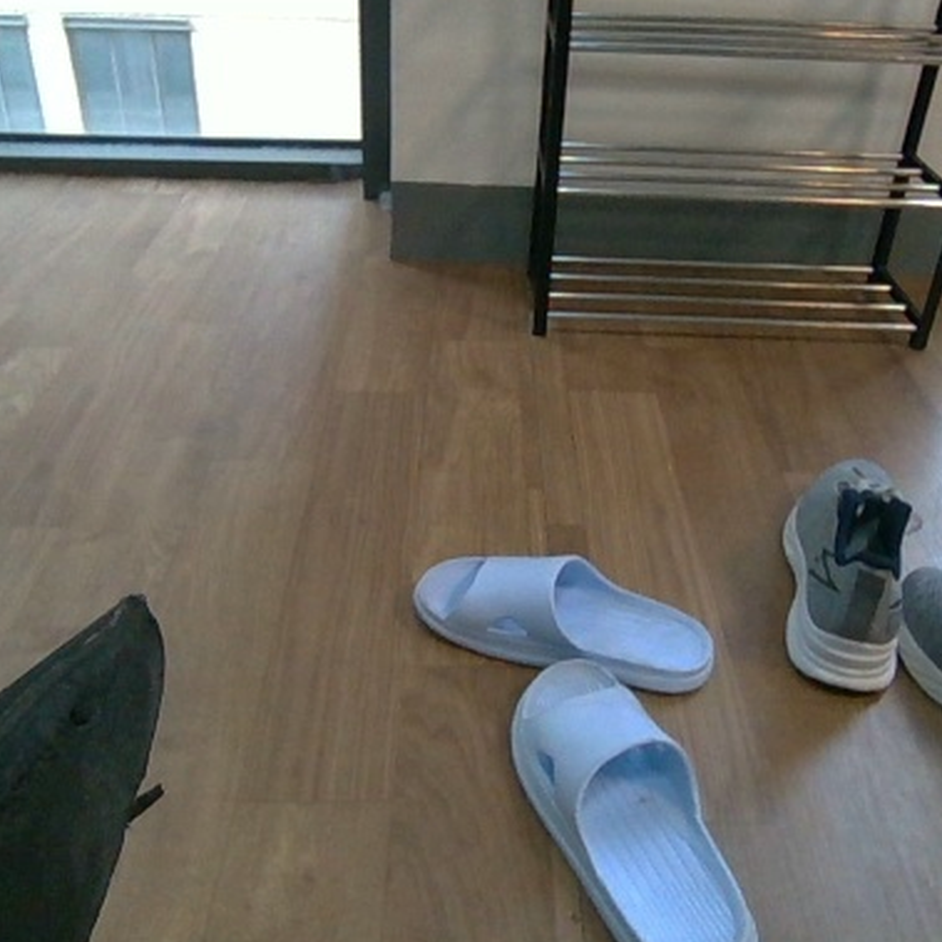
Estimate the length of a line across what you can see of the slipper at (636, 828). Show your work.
Real size ≈ 9.5 cm
Edges: (574, 867), (697, 792)
Apparent size = √((697 − 574)² + (867 − 792)²) = 144 px
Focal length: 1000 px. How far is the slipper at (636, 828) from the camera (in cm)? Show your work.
Depth = focal length × real size / apparent size = 1000 × 9.5 / 144 = 66.0 cm
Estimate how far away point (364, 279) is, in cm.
138.2
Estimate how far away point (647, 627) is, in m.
0.785
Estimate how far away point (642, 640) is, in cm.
77.3
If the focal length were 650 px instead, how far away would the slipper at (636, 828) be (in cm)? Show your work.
Depth = focal length × real size / apparent size = 650 × 9.5 / 144 = 42.9 cm
